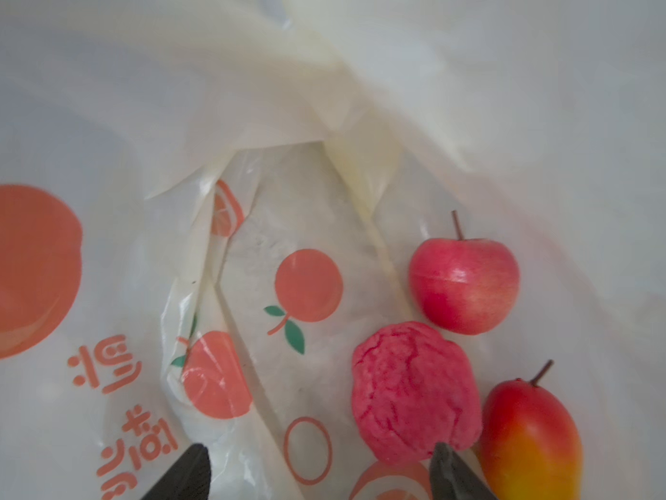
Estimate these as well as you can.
[request] The orange at [217, 391] is how far from the camera?
[reply] 18 cm
[request] How far is the orange at [217, 391] laterally from where the fingertips are?
[reply] 6 cm to the left
[request] Lateral shift needed to align the end effector with the pink wrinkly fruit?
[reply] 5 cm to the right
[request] if the hand moves 2.2 cm straight ahead, does it still fall short of the pink wrinkly fruit
Write 1 for yes and 0 for no.
[reply] 1
